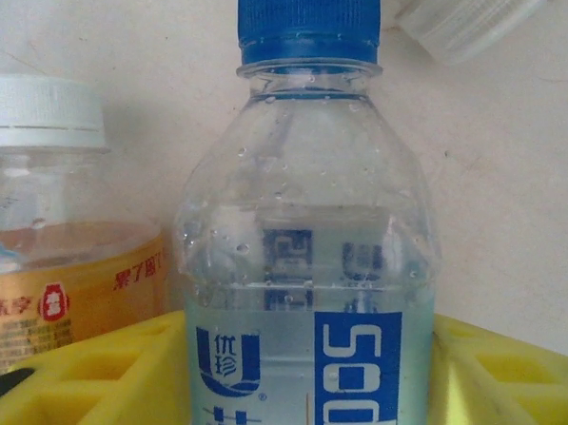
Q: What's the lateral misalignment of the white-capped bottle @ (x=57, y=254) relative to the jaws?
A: Left by 57 mm
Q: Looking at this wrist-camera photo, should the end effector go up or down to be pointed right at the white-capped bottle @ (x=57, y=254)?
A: Up
